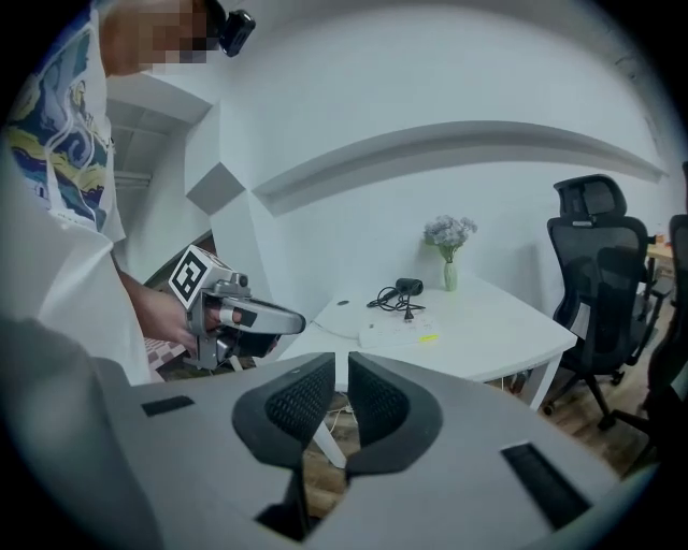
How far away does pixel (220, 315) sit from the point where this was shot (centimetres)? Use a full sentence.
In this image, the depth of pixel (220, 315) is roughly 17.4 centimetres.
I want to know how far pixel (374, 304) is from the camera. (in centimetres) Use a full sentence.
The z-distance from the camera to pixel (374, 304) is 72.3 centimetres.
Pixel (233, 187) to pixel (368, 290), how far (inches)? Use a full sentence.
The Euclidean distance from pixel (233, 187) to pixel (368, 290) measures 38.3 inches.
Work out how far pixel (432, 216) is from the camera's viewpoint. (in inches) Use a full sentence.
The depth of pixel (432, 216) is 29.5 inches.
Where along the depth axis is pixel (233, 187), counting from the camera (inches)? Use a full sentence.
Pixel (233, 187) sits 29.8 inches from the camera.
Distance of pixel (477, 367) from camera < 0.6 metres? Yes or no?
Yes.
